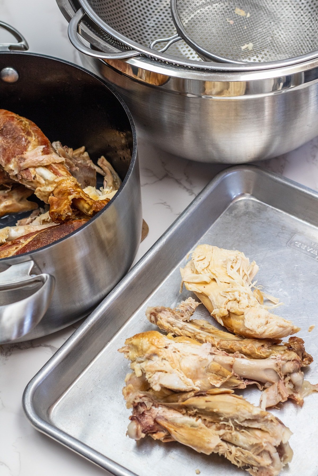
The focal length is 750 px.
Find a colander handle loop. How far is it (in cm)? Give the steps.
Location: (88, 50)
Endpoints: (69, 27), (126, 58)
Apparent size = sqrt((126 - 69)^2 + (58 - 27)^2) = 65 px
Real size ≈ 8.0 cm
Depth = focal length * real size / apparent size = 750 * 8.0 / 65 = 92.3 cm
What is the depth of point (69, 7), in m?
1.001
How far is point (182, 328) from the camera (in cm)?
89.4
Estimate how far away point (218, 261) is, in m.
0.957
